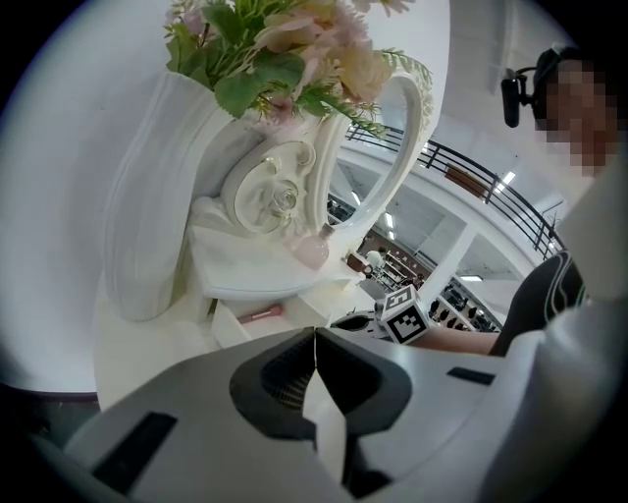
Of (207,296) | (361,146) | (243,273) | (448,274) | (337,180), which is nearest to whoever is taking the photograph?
(207,296)

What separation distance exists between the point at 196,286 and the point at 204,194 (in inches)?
5.56

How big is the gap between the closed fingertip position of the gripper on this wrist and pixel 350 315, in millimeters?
236

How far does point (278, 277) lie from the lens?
218 mm

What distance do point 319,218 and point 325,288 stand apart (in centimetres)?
28.3

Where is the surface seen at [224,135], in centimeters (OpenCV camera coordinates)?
(-12.5, -16.8, 15.7)

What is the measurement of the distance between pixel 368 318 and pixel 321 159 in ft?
1.07

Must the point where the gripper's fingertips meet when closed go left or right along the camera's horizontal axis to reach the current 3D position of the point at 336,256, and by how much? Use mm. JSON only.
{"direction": "right", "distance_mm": 91}

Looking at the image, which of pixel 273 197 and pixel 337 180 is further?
pixel 337 180

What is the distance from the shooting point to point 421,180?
214.7cm

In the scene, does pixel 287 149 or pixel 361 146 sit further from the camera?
pixel 361 146

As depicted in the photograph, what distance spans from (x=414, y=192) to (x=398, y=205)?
1.22 m

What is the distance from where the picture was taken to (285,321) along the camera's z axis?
26.0 centimetres

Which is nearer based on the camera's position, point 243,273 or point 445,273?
point 243,273

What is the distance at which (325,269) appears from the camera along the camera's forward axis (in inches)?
15.94

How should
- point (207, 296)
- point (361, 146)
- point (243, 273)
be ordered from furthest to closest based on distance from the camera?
point (361, 146), point (243, 273), point (207, 296)

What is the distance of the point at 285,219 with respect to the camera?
0.987ft

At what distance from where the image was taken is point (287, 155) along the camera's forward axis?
0.21 m

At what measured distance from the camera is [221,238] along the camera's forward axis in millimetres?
203

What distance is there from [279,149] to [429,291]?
2.70 meters

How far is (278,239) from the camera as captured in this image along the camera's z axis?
324 mm

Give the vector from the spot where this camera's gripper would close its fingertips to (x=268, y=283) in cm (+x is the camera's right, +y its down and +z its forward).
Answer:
(-6.7, -1.4, 7.9)

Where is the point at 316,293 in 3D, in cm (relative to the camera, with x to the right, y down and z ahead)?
(1.1, 12.6, 46.2)

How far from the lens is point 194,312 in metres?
0.15

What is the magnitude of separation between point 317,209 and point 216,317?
284mm

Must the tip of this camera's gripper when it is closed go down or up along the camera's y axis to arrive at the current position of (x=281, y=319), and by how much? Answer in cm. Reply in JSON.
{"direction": "down", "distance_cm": 7.0}

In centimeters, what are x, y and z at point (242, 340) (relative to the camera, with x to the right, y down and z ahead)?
(-7.2, 9.0, 13.2)
